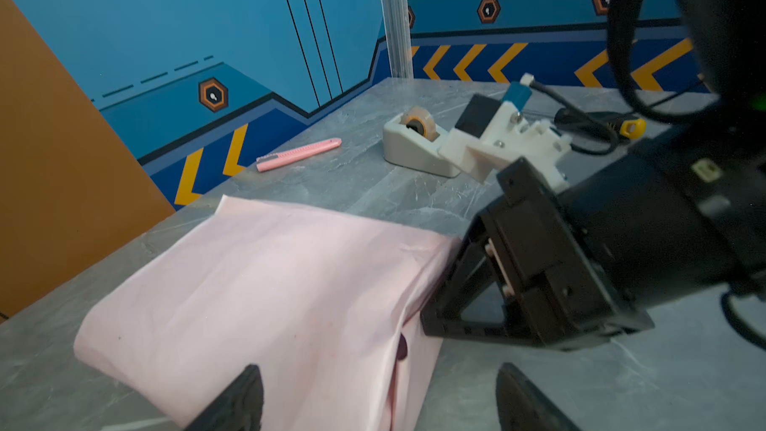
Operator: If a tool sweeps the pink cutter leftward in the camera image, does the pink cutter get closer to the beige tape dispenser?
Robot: no
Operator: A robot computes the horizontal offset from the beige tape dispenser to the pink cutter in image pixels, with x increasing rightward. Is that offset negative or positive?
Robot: negative
